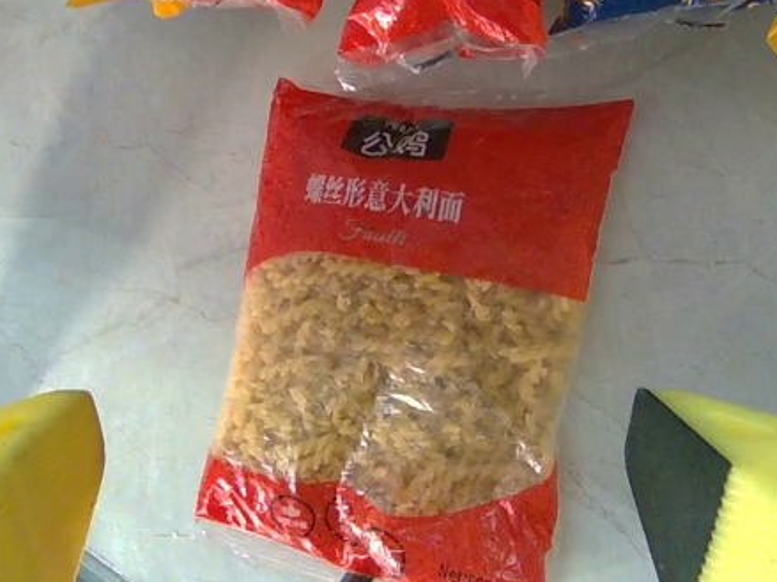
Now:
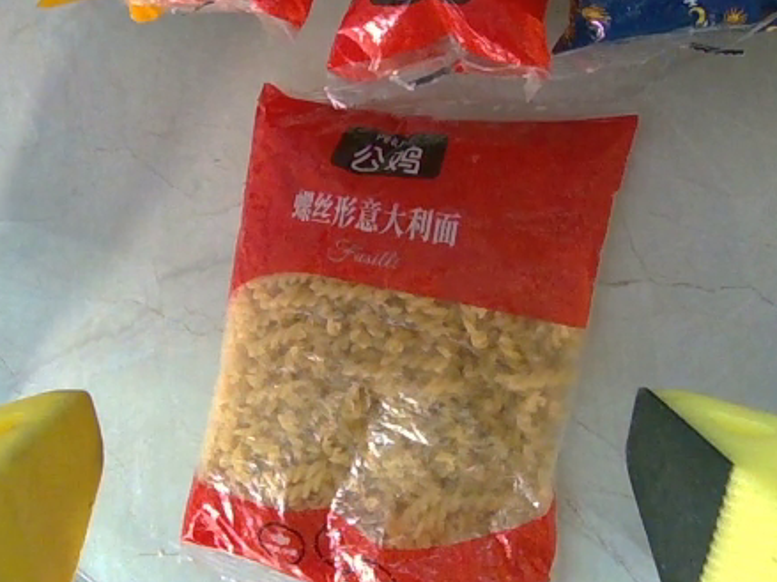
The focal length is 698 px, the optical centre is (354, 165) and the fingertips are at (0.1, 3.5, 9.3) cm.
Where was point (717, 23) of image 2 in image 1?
[701, 1]
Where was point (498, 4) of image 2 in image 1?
out of view
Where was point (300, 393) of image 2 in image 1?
[311, 368]
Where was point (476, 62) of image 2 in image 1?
[477, 44]
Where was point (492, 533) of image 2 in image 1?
[496, 499]
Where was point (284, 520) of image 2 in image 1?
[294, 493]
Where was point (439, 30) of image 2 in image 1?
[442, 13]
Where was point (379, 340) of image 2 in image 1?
[387, 315]
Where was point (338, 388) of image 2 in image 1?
[348, 362]
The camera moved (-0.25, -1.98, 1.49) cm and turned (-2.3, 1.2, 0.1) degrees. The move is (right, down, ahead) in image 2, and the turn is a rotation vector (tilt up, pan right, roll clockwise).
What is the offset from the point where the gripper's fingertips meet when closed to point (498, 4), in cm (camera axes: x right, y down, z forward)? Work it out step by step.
Same point in image 1: out of view, so can't triangulate
Depth by eye ≈ 22.5 cm
Right of the camera = (x - centre x) · depth / focal length = (498 - 354) · 22.5 / 698 = 4.6 cm
Down from the camera = (y - centre y) · depth / focal length = (4 - 165) · 22.5 / 698 = -5.2 cm
From the fingertips = (right, down, depth) - fingertips = (4.6, -5.2, 22.5) - (0.1, 3.5, 9.3) = (4.5, -8.7, 13.2) cm
Between the fingers? no
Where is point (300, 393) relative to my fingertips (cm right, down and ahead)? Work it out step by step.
Same point in image 1: (311, 368)
Lens distortion: small
Without the rotation = (311, 368) rotated by (2.3, -1.2, -0.1) degrees = (297, 338)
Parallax in y = 338 - 393 = -55 px
Pixels from centre = 338 - 165 = 173 px
Depth = (focal length · move down - pixels from centre · move ahead) / parallax = (698 · (-1.98) - 173 · 1.49) / (-55) = (-1382.04 - 257.77) / (-55) = -1639.81 / (-55) = 29.8 cm
Right of the camera = (x - centre x) · depth / focal length = (300 - 354) · 29.8 / 698 = -2.3 cm
Down from the camera = (y - centre y) · depth / focal length = (393 - 165) · 29.8 / 698 = 9.7 cm
From the fingertips = (right, down, depth) - fingertips = (-2.3, 9.7, 29.8) - (0.1, 3.5, 9.3) = (-2.4, 6.2, 20.5) cm
Between the fingers? no
